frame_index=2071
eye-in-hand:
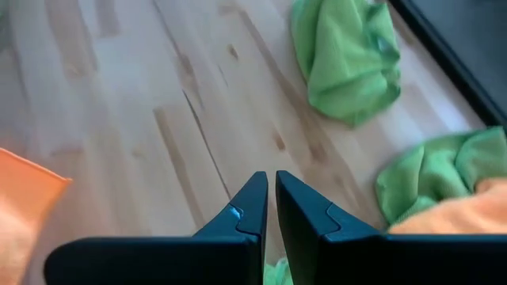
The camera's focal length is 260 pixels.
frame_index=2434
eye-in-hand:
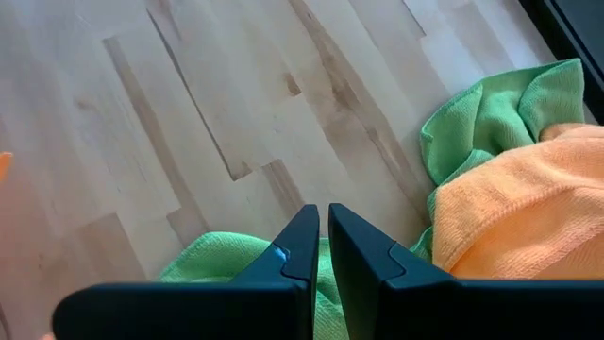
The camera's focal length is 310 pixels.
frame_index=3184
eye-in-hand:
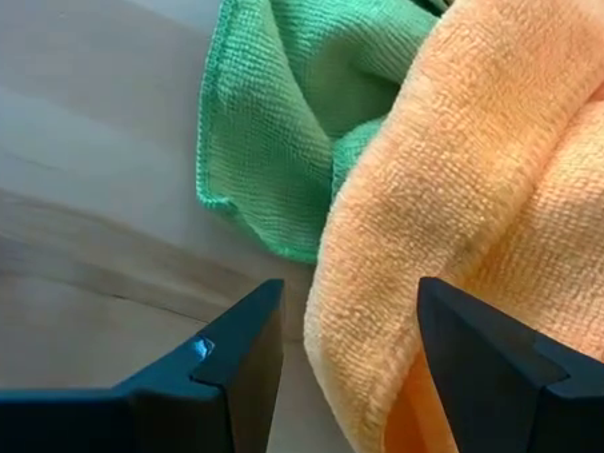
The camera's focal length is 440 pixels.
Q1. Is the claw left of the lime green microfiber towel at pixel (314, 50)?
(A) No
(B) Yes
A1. A

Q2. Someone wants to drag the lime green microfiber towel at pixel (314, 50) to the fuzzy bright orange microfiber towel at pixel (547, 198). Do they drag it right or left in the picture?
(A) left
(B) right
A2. B

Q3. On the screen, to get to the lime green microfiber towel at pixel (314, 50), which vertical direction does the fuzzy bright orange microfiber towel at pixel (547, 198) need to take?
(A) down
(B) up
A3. B

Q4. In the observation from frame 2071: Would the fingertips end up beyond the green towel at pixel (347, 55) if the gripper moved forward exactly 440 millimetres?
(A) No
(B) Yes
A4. B

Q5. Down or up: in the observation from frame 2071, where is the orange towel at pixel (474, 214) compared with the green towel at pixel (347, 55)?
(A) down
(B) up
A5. A

